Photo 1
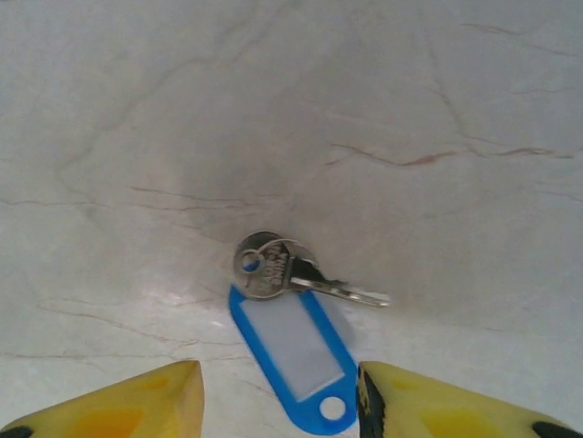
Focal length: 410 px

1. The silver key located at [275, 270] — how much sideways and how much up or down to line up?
Left 0.1 centimeters, up 1.4 centimeters
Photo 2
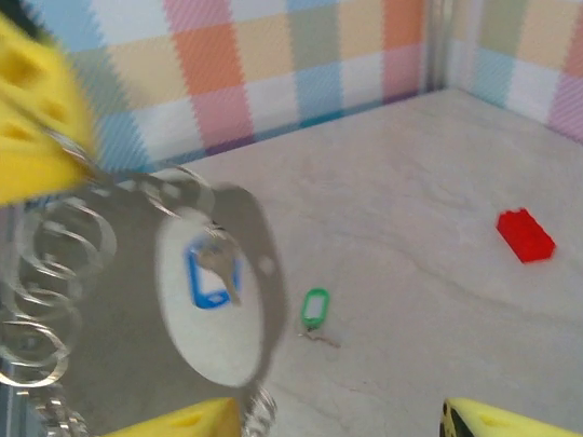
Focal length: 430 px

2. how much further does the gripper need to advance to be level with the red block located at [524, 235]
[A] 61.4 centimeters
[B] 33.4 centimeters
[B]
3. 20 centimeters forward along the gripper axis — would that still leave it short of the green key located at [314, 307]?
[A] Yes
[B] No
[A]
